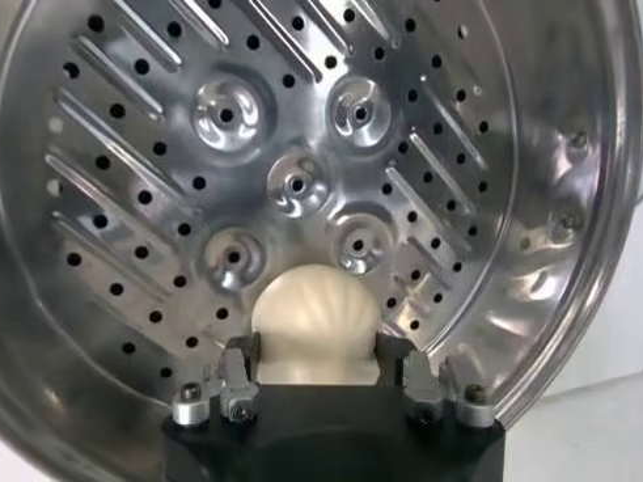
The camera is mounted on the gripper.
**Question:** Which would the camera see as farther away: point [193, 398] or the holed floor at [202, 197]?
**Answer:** the holed floor at [202, 197]

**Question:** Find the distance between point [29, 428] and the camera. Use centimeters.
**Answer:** roughly 15.2 centimeters

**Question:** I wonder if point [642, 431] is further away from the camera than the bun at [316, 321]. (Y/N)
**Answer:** Y

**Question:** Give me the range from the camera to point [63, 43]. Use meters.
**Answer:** roughly 0.177 meters

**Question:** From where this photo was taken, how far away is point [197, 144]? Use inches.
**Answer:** roughly 8.2 inches

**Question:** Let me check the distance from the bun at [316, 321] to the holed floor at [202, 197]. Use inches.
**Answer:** roughly 3.4 inches

